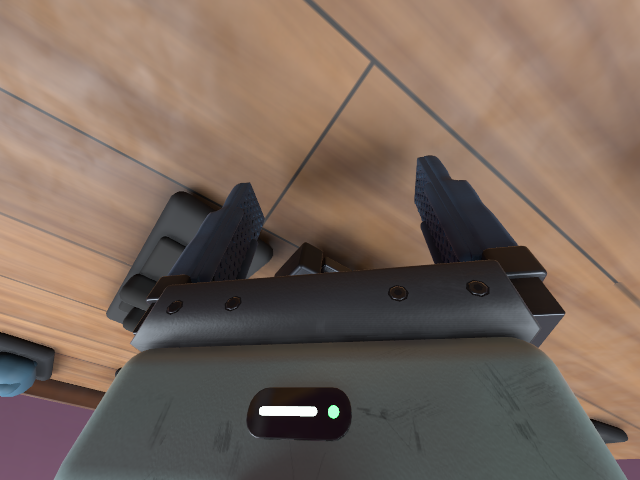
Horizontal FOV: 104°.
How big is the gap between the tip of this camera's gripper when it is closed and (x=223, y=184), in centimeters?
8.8

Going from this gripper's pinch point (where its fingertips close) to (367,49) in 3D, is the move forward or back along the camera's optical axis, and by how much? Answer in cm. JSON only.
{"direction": "back", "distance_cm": 2.7}

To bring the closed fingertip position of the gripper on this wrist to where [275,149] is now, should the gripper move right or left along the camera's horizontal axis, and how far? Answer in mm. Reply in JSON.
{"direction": "left", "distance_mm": 37}

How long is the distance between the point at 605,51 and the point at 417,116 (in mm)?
83

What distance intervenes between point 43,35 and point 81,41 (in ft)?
0.067

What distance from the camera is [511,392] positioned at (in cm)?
4.1

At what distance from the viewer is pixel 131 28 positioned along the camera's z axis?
0.127 metres

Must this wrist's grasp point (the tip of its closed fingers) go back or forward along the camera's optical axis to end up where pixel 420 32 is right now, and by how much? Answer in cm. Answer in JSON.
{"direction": "back", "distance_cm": 3.3}

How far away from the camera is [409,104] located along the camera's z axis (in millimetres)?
138

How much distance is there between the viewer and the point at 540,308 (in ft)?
0.203

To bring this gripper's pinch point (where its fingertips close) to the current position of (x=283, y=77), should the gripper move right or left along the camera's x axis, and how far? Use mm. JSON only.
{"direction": "left", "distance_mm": 27}

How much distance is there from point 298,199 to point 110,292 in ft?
0.946

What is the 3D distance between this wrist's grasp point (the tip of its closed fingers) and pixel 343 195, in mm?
33

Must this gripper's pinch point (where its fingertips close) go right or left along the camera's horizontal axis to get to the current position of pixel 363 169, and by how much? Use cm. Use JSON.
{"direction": "right", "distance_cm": 2.1}

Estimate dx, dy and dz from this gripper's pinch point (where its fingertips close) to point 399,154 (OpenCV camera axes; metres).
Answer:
(0.042, -0.025, 0.007)

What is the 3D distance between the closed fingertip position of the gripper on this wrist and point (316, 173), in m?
0.029

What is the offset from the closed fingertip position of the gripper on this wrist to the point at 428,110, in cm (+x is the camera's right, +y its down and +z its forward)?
(5.3, -4.3, -1.1)

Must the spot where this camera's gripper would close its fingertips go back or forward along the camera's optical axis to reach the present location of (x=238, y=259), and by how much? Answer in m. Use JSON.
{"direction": "back", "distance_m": 0.025}

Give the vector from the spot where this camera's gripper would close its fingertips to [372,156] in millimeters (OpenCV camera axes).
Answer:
(26, -24, 10)

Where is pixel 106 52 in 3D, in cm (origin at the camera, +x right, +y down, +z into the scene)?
(-11.6, -10.1, 13.6)
